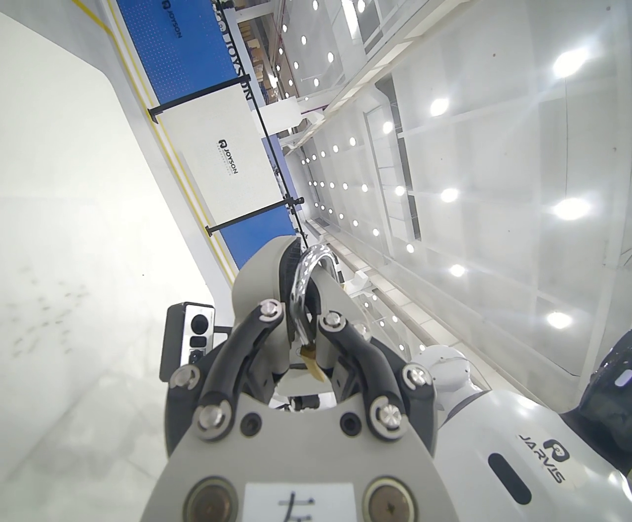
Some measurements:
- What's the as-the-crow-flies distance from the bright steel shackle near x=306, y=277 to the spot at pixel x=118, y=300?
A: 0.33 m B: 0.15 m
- A
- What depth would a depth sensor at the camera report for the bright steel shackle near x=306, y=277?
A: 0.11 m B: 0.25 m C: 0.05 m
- A
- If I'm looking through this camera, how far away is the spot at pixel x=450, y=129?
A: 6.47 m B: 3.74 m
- B
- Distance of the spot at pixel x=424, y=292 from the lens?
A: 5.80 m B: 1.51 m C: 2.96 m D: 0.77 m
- A
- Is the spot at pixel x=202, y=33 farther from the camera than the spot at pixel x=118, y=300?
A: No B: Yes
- B
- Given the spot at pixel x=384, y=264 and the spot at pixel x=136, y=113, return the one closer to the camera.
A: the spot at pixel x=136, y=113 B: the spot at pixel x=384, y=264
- A
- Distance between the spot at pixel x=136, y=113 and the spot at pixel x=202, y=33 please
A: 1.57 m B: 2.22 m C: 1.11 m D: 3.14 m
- C
